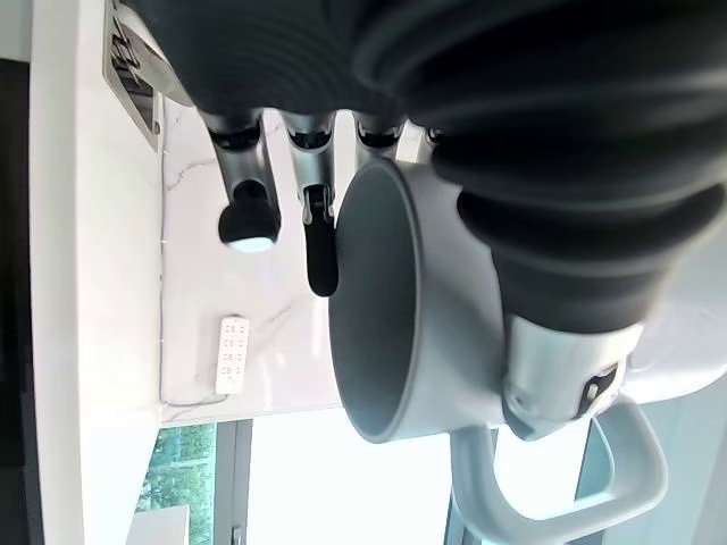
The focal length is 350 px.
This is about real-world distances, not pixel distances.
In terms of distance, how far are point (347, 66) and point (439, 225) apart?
4.1 cm

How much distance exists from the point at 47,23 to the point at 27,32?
2.9 cm

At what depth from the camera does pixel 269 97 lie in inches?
3.37

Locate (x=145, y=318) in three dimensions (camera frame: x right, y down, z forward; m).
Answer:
(-0.448, 0.051, 0.708)

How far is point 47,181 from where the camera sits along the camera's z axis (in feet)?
1.121

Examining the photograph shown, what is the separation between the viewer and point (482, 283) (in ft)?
0.289

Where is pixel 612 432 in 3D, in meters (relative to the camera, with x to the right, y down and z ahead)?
(0.079, 0.045, 0.114)

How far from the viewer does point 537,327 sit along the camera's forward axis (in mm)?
72

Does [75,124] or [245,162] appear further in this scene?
[75,124]

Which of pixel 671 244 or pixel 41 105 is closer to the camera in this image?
pixel 671 244

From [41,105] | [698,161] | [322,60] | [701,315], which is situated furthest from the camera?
[41,105]

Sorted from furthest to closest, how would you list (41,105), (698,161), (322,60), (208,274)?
1. (208,274)
2. (41,105)
3. (322,60)
4. (698,161)

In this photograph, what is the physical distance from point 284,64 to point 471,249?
5.9cm

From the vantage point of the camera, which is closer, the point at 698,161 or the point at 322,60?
the point at 698,161

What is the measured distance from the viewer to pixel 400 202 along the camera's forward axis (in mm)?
126

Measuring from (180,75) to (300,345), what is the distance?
974 mm

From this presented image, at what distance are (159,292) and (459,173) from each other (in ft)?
3.113

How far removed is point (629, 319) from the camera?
0.065m

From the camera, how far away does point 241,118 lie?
0.102 metres

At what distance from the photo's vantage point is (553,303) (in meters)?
0.065

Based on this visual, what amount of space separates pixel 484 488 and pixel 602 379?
0.043m

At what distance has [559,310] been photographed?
0.066 metres

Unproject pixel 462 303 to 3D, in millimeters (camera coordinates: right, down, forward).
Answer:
(23, 3, 87)
